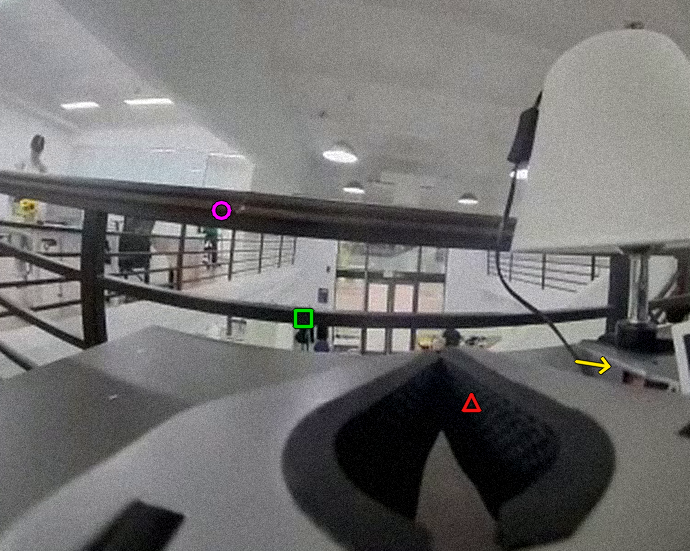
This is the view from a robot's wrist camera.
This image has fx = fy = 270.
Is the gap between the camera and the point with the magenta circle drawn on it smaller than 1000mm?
yes
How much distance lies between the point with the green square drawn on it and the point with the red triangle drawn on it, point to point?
514mm
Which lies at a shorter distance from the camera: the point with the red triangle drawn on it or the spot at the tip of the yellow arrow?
the point with the red triangle drawn on it
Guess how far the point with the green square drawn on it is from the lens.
587mm
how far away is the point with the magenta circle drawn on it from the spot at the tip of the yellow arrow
640mm
